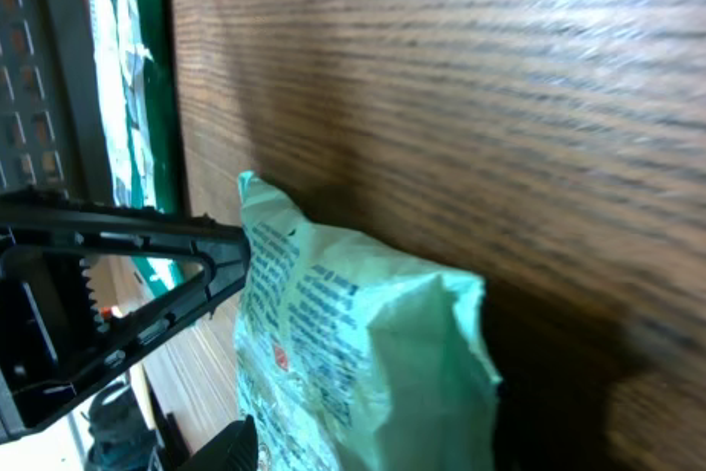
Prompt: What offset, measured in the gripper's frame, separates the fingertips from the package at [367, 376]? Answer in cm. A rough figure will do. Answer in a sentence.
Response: In gripper coordinates, the offset from the fingertips to the package at [367, 376] is 0 centimetres to the right, 2 centimetres up and 1 centimetre back.

